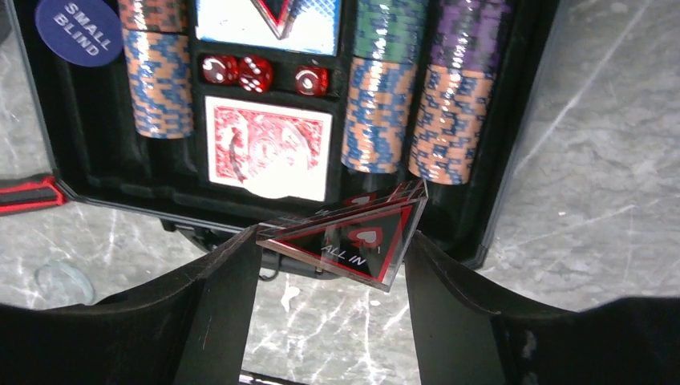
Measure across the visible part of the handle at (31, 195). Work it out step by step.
True size ≈ 3.2 cm
Endpoints: (28, 177), (34, 210)
Size in the image = √((34 - 28)² + (210 - 177)²) = 34 px
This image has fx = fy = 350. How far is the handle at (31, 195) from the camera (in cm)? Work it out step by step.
Depth = focal length × true size / size in the image = 350 × 3.2 / 34 = 32.9 cm
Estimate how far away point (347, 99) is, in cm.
22.7
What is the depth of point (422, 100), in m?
0.210
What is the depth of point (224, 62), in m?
0.232
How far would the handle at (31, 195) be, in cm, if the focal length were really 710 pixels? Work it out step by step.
Depth = focal length × true size / size in the image = 710 × 3.2 / 34 = 66.8 cm
